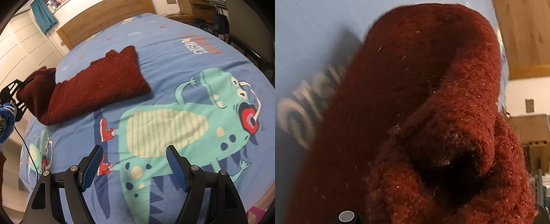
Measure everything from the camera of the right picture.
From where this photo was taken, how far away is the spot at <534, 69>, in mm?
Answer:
Estimated at 1566 mm.
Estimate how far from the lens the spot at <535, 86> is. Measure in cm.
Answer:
Approximately 170 cm.
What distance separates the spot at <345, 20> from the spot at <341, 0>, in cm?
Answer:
Best guess: 3 cm.
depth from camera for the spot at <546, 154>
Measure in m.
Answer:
1.56 m from the camera.
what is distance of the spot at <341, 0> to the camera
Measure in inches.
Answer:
9 in or so.
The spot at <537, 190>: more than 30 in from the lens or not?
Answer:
yes
